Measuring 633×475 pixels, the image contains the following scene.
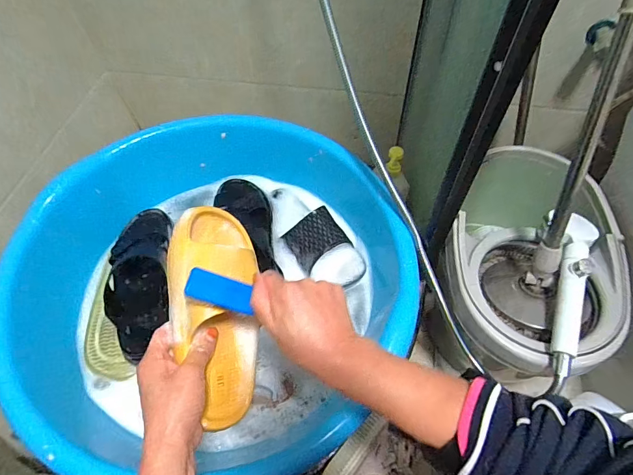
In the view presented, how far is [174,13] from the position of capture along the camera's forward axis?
0.86m

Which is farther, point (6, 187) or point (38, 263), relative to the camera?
point (6, 187)

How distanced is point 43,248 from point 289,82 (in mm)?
646

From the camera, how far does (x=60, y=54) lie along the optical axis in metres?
0.84

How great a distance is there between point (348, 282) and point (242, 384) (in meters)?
0.25

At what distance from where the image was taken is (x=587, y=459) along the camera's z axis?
25.7cm

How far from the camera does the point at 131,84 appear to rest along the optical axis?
102.0cm

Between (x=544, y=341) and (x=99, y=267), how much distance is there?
750 millimetres

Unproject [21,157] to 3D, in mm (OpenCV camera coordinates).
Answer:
(-628, -171, 795)

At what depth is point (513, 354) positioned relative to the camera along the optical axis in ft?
1.86

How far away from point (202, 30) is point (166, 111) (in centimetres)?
28.8

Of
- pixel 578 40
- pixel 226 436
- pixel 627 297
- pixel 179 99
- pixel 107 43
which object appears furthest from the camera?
pixel 179 99

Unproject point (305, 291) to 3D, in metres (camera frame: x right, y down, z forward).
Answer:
(-0.010, 0.050, 0.351)

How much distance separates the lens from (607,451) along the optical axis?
257 millimetres

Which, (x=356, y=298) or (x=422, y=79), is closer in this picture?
(x=356, y=298)

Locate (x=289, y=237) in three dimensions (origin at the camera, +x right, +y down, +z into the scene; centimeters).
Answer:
(-4.7, 0.1, 65.4)

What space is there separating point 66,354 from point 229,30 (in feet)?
2.43

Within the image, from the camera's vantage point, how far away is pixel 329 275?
2.067 feet

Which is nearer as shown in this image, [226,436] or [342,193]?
[226,436]

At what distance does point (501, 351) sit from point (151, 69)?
1025mm

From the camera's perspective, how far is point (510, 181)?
2.790ft

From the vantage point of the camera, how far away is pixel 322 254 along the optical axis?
2.079ft

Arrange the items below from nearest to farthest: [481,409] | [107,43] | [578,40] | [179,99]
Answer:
[481,409], [578,40], [107,43], [179,99]
